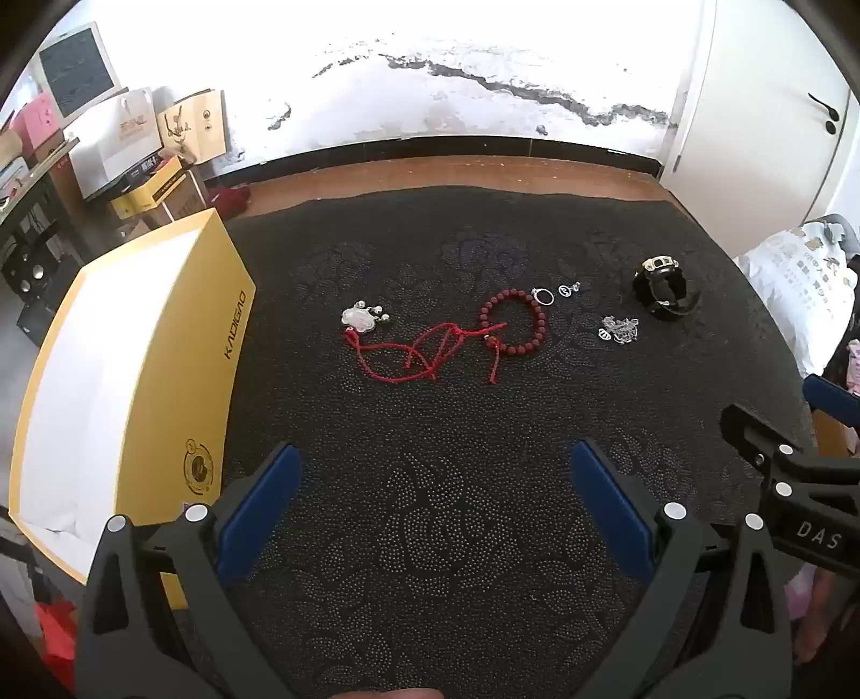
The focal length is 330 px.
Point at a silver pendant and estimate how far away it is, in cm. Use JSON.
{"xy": [363, 319], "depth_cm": 28.1}
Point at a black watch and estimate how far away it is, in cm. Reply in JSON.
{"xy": [661, 287], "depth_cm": 30.7}
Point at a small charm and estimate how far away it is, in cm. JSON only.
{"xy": [622, 331], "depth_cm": 27.4}
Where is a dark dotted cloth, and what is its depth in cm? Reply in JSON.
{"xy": [437, 549], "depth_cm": 18.6}
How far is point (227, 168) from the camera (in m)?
1.245
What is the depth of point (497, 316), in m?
0.287
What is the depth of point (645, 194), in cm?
126.2
